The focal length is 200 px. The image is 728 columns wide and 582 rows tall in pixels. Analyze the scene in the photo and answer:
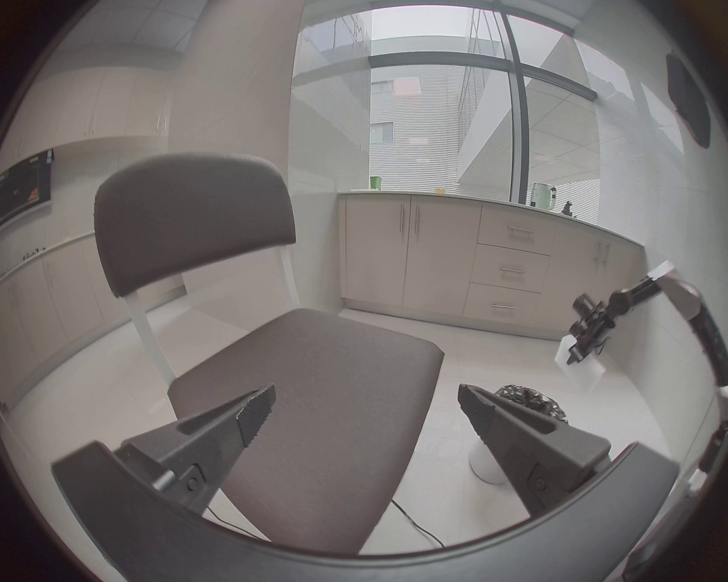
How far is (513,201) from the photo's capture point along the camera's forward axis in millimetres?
1151

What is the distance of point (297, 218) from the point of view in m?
0.771

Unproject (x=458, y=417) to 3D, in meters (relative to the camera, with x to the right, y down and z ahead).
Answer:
(0.360, 0.481, 0.624)

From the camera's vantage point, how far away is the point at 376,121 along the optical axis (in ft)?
4.283

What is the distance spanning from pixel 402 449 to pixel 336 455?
0.074 metres

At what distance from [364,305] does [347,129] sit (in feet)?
3.786

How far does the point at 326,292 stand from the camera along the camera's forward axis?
44.50 inches

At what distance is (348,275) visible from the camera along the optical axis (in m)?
1.263

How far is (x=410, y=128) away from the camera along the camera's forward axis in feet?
4.124

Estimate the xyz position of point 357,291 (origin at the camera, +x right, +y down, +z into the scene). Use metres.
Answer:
(-0.039, -0.001, 1.286)

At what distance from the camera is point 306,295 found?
934mm

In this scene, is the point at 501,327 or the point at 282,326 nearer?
the point at 282,326

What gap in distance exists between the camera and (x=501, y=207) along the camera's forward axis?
2.720 feet

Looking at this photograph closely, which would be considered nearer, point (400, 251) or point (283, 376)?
point (283, 376)

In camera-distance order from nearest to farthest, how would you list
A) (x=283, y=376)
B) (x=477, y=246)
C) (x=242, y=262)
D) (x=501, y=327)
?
(x=283, y=376) < (x=242, y=262) < (x=477, y=246) < (x=501, y=327)

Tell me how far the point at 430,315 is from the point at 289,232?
105.0 cm

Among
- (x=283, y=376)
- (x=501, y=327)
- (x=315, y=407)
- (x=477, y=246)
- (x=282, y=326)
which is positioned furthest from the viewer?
(x=501, y=327)

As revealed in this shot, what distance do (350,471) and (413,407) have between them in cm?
11.3

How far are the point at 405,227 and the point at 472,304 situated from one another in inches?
23.51

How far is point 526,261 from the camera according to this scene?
2.868ft

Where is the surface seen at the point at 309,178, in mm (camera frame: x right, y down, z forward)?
(-242, -505, 780)

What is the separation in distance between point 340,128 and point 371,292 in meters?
1.012

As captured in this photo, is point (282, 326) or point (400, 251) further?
point (400, 251)
